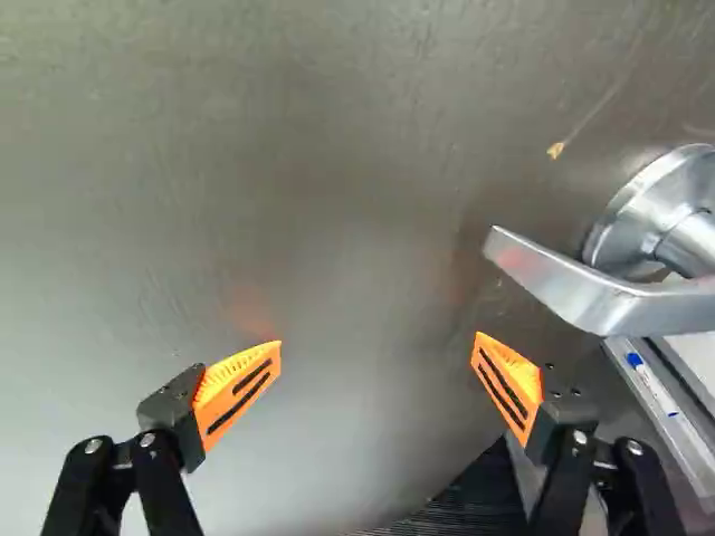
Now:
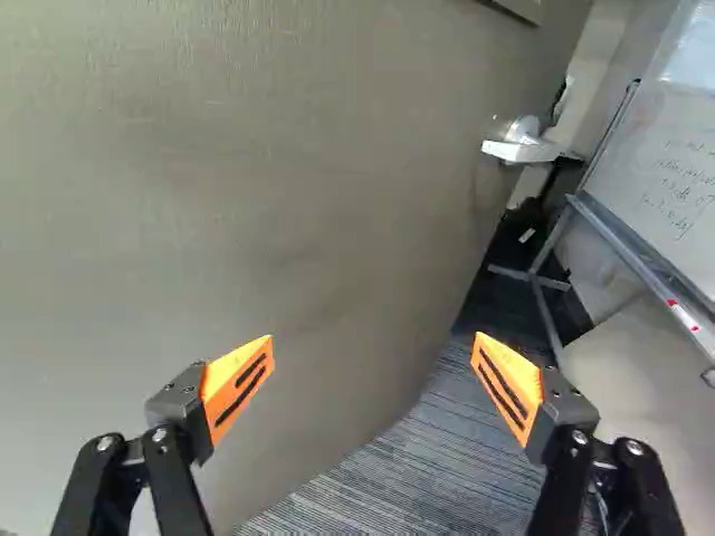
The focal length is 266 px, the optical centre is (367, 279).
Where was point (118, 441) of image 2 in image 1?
on the gripper
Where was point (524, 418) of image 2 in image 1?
on the gripper
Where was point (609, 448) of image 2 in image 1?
on the gripper
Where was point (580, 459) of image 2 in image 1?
on the gripper
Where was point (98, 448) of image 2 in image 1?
on the gripper
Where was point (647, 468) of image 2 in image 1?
on the gripper
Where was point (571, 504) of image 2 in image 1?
on the gripper
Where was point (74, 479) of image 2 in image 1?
on the gripper
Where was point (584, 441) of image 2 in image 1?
on the gripper
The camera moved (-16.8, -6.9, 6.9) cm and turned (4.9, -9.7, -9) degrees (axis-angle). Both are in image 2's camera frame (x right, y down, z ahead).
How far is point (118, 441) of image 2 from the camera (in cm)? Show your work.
Match in image 1: it moves with the camera, so can't triangulate
Depth ≈ 10.1 cm
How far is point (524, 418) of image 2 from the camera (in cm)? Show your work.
Match in image 1: it moves with the camera, so can't triangulate
Depth ≈ 11.7 cm
